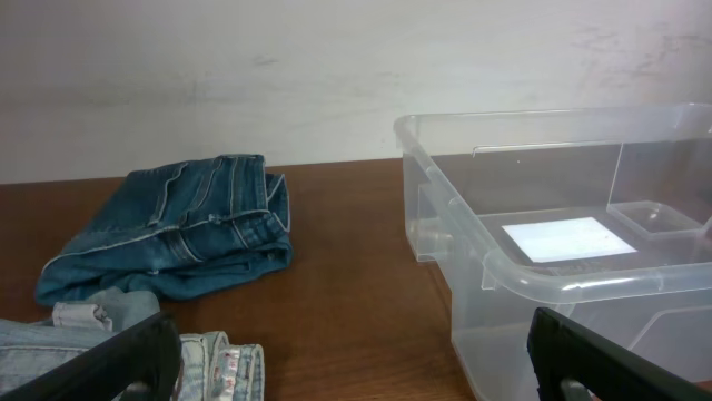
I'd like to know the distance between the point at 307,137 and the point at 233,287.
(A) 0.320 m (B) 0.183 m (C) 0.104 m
(A)
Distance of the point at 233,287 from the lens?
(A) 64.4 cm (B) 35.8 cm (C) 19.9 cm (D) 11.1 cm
(B)
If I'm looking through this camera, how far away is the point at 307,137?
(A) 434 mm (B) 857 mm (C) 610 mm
(C)
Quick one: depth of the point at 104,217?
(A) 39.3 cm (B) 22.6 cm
(A)
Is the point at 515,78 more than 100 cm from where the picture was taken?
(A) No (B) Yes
(A)
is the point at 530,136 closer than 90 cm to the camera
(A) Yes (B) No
(A)
